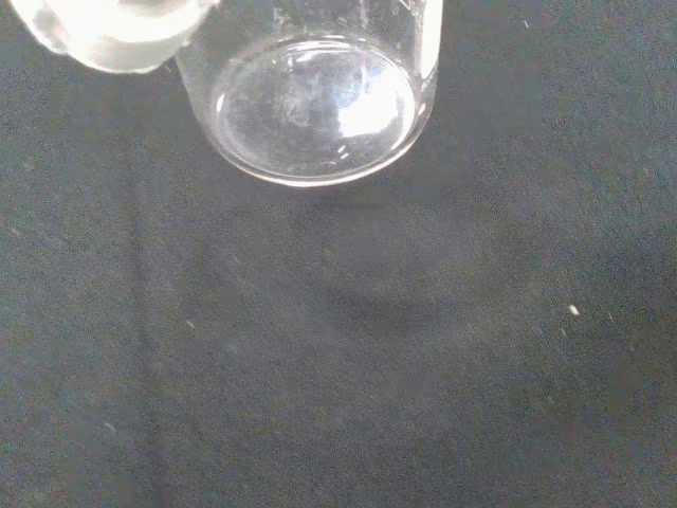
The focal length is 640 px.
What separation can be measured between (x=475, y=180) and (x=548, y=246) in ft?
0.114

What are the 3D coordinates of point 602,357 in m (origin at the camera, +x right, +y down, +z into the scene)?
(0.068, 0.027, 0.170)

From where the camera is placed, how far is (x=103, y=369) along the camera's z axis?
16.6 cm

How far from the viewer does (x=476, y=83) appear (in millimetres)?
254

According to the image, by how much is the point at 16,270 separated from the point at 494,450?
0.460 feet

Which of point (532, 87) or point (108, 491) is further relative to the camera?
point (532, 87)

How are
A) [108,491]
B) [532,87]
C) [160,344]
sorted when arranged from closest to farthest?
[108,491]
[160,344]
[532,87]

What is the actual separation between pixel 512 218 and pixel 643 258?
39 mm

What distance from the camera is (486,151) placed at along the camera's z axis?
22.6 centimetres

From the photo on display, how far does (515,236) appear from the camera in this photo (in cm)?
19.8

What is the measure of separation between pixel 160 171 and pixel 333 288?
7.6cm

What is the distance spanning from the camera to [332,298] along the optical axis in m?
0.182

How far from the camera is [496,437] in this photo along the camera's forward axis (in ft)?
0.507

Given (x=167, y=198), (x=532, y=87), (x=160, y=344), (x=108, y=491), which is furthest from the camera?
(x=532, y=87)

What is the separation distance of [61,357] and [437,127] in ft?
0.477

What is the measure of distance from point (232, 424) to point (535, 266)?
0.320 feet

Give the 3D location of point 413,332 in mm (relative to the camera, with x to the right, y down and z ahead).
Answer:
(19, 21, 174)

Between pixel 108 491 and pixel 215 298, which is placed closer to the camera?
pixel 108 491

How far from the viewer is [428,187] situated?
0.699 feet

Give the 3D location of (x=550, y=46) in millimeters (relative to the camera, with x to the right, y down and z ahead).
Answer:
(87, -88, 273)

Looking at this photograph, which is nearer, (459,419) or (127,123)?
(459,419)

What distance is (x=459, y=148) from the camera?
0.227 meters

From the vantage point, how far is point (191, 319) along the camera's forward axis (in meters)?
0.176
